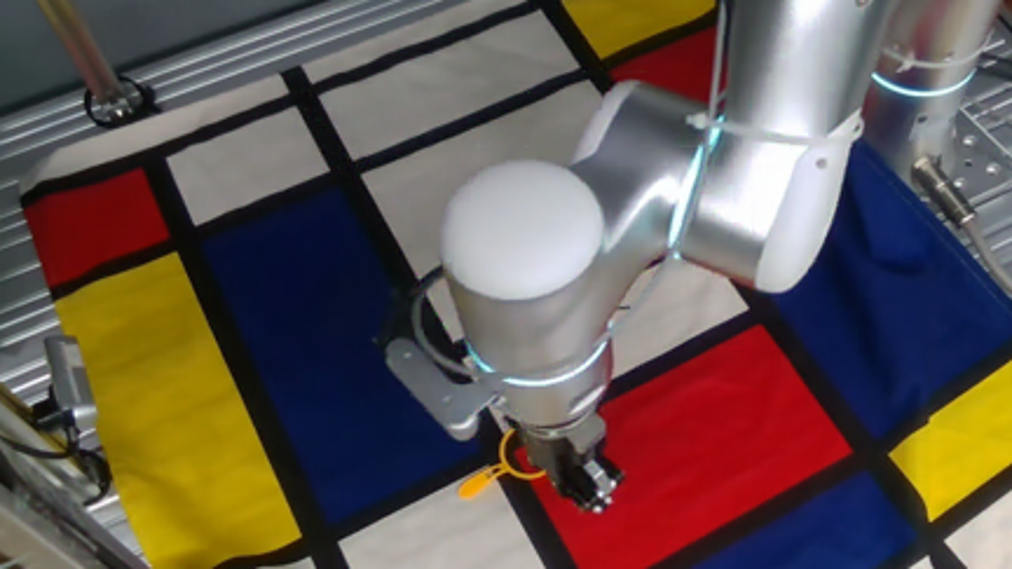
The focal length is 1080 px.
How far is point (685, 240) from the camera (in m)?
0.68
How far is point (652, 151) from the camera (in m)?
0.66
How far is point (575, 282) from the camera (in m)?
0.62
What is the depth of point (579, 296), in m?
0.64
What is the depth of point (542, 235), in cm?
57.8
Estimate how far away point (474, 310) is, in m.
0.63
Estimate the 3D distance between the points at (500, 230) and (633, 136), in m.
0.13
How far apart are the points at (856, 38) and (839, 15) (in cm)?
1.9
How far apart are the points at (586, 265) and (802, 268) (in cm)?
14.6
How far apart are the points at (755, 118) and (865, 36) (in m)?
0.08
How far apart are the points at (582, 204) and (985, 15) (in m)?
0.59
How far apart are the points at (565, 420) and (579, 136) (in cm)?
20.8
